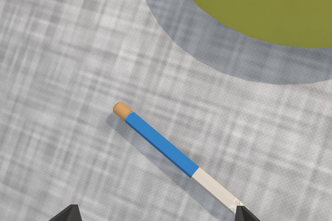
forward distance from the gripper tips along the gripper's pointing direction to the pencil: 3.3 cm
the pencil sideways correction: 0.8 cm to the right
